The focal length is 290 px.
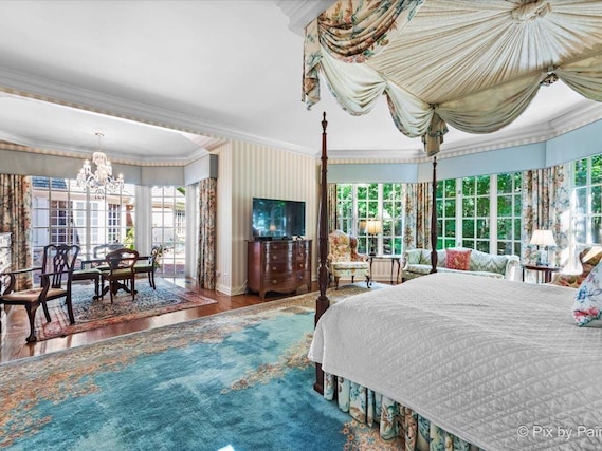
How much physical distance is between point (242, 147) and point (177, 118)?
118cm

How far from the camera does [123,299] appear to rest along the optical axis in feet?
14.7

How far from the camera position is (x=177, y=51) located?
8.32 feet

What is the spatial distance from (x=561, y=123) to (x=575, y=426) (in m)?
4.57

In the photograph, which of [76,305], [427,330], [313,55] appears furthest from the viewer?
[76,305]

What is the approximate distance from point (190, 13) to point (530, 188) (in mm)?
4991

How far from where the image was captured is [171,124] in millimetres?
4019

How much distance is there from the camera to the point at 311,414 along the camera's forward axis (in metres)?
1.80

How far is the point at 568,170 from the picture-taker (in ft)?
13.2

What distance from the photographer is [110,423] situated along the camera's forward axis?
1.72m

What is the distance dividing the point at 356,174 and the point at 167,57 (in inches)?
166

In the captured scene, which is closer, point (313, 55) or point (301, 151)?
point (313, 55)

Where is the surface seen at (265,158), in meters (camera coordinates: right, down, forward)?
(-0.65, -1.20, 5.23)

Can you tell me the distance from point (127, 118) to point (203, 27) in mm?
2034

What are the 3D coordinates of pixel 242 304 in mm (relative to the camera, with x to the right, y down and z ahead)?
(-845, 1153, 4216)

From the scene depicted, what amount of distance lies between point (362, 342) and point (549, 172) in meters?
4.37

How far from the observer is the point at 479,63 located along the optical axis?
2150 mm

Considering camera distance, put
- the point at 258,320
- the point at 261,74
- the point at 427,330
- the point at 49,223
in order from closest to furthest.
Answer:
the point at 427,330, the point at 261,74, the point at 258,320, the point at 49,223

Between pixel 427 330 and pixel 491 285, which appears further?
pixel 491 285

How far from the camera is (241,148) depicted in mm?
4932

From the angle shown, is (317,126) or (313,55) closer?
(313,55)

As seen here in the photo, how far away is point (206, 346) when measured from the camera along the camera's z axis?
9.00 ft

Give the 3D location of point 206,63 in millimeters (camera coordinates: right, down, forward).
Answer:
(-888, -1527, 2740)
